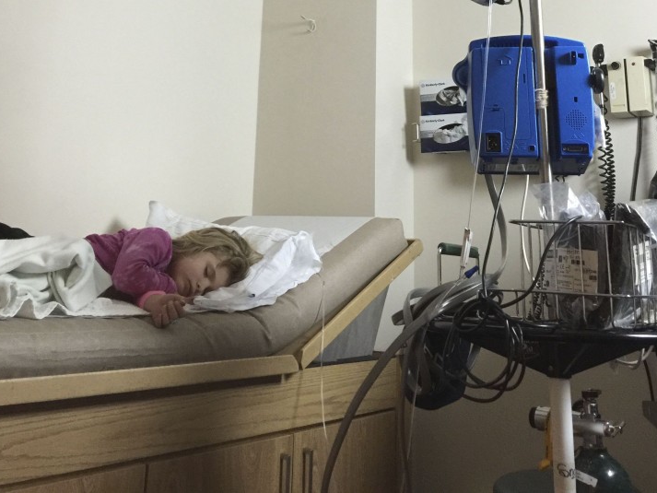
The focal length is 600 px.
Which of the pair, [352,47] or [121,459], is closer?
[121,459]

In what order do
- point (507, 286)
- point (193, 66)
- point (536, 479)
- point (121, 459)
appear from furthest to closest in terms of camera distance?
point (193, 66) → point (507, 286) → point (536, 479) → point (121, 459)

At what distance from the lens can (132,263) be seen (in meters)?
1.18

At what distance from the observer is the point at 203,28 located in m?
2.09

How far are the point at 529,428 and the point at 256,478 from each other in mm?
934

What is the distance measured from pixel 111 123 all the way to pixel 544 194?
134 cm

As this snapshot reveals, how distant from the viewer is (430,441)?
185cm

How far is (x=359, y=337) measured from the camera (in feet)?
4.80

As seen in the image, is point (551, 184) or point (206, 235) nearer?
point (551, 184)

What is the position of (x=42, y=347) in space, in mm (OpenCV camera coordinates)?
(-388, 138, 823)

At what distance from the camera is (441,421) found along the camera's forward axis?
1.84 meters

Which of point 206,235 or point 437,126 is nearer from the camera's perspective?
point 206,235

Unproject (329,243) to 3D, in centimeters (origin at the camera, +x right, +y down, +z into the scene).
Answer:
(0, -1, 146)

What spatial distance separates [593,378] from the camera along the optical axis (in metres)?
1.63

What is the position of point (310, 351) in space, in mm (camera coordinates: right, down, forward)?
(-34, 204, 1173)

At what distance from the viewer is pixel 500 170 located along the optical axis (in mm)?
1239

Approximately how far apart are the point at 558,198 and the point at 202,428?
0.68m

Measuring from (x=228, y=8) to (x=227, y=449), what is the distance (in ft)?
5.46

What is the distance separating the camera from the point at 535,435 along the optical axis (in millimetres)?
1711

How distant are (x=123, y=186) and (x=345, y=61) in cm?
84

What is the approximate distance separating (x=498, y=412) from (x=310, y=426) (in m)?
0.75

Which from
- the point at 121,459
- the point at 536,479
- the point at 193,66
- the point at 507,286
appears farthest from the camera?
the point at 193,66

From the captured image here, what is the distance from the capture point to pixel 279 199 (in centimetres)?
215
